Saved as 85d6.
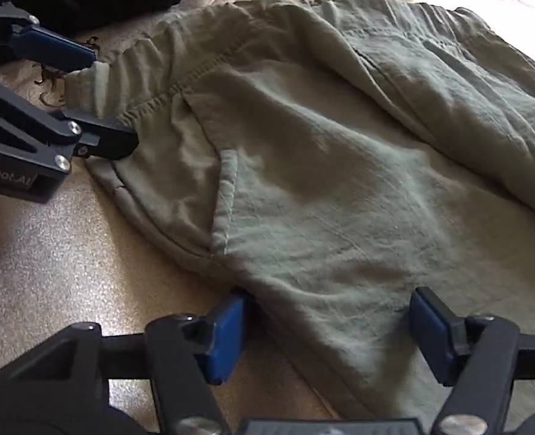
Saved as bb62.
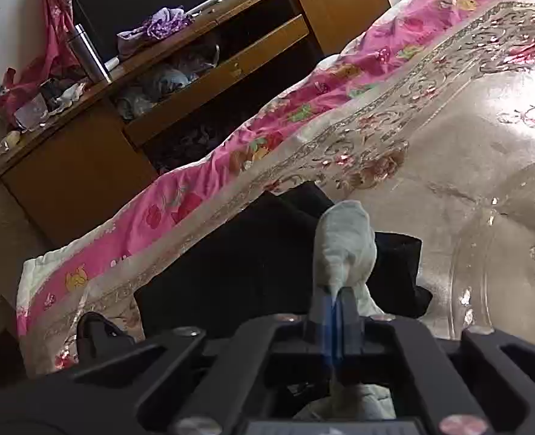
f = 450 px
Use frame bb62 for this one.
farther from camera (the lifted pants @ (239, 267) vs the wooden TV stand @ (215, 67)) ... wooden TV stand
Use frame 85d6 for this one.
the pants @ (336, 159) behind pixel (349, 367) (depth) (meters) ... 0.049
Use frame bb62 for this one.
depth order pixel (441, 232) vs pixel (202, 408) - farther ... pixel (441, 232)
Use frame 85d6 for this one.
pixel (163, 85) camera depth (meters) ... 0.230
